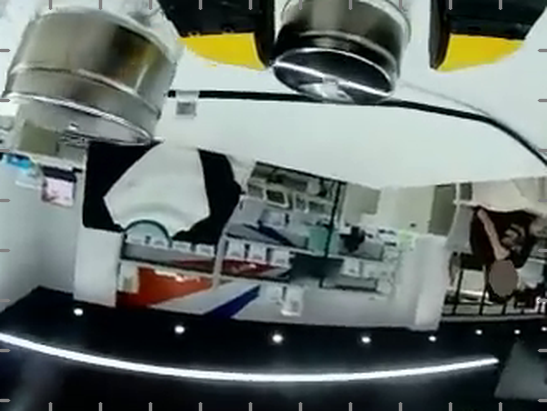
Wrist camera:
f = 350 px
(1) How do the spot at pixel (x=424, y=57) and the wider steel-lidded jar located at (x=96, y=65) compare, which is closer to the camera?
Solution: The wider steel-lidded jar located at (x=96, y=65).
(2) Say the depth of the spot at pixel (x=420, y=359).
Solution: 189.7 inches.
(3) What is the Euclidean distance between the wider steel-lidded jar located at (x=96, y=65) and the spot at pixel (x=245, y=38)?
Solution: 1.6 inches.
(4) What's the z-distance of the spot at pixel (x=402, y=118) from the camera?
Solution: 14.1 inches.
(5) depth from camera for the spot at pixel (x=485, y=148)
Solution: 14.6 inches.
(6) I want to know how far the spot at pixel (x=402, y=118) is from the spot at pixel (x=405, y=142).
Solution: 3.8 inches.
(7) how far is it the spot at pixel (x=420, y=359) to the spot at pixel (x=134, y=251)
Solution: 182.1 inches.
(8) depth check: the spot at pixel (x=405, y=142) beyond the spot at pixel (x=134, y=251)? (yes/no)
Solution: No.
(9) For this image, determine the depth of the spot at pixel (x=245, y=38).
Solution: 3.5 inches.
